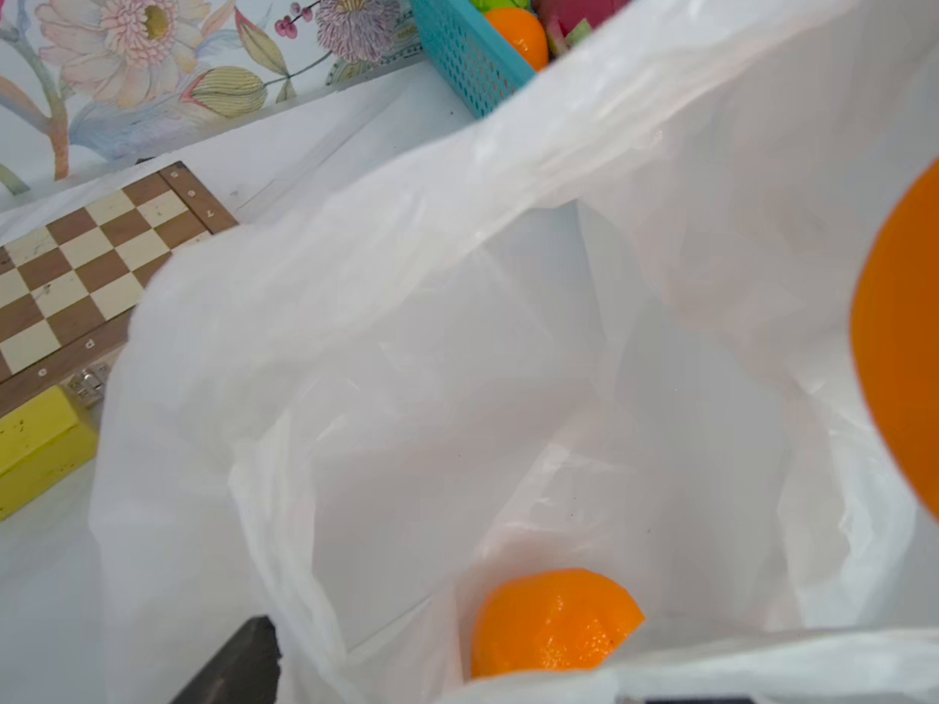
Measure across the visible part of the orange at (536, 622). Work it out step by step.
Real size ≈ 7.1 cm
Edges: (474, 627), (642, 614)
Size in pixels = √((642 - 474)² + (627 - 614)²) = 169 px
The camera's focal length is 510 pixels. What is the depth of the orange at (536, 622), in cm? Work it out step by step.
Depth = focal length · real size / size in pixels = 510 · 7.1 / 169 = 21.4 cm
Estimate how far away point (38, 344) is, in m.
0.288
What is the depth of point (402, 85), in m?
0.481
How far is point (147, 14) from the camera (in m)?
0.403
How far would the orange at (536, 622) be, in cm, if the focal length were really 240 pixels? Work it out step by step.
Depth = focal length · real size / size in pixels = 240 · 7.1 / 169 = 10.1 cm
